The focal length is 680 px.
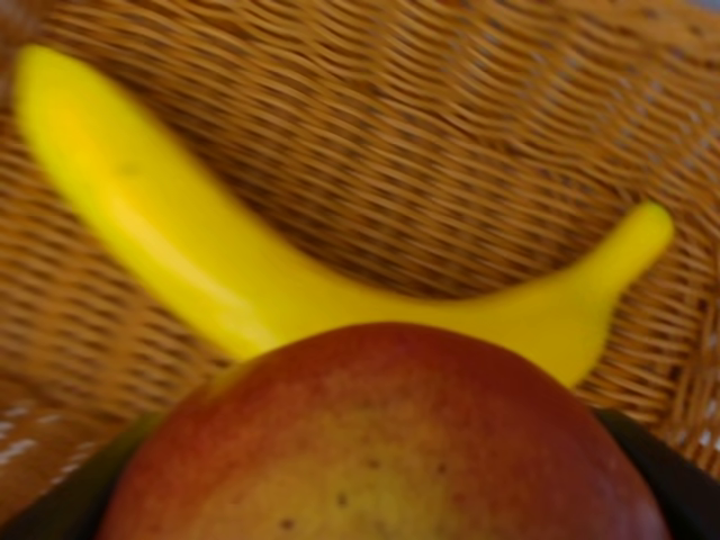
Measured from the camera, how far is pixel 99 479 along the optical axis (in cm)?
10.7

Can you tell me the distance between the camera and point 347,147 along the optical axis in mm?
239

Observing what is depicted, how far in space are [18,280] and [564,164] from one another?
18.9cm

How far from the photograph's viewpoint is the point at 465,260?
0.24 m

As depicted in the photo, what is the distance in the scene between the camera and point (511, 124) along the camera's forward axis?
0.749ft

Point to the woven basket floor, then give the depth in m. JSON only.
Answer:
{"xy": [451, 136], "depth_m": 0.238}

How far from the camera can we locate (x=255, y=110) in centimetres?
23.7

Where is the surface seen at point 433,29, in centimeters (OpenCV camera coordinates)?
(2.4, -7.6, 21.3)

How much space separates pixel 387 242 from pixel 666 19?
10.8cm

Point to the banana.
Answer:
(225,259)

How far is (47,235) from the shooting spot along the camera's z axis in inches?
9.03

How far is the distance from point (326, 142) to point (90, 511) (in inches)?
6.38

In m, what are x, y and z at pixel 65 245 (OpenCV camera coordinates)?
(-0.098, -0.010, 0.229)

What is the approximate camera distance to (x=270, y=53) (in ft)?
0.77

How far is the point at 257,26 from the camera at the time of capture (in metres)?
0.23

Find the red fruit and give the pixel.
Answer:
(383, 438)

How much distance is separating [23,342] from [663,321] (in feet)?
0.73
